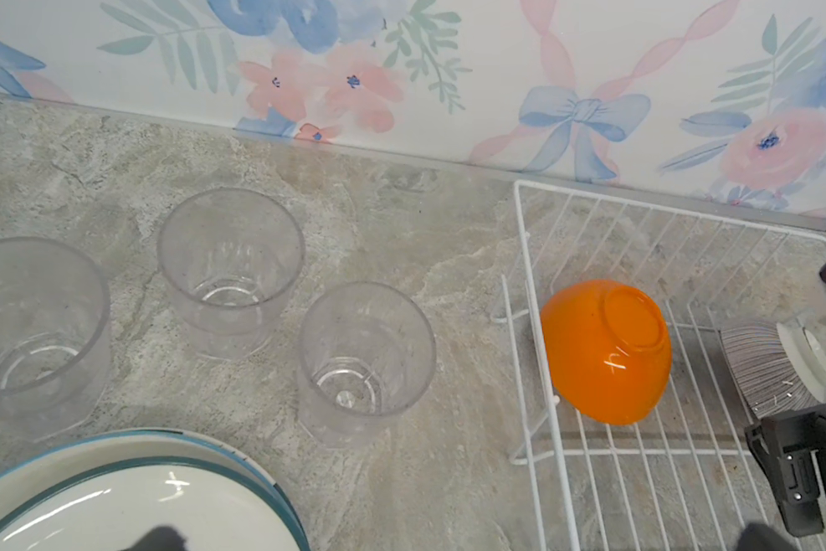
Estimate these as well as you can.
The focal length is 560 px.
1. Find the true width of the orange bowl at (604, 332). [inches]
3.7 in
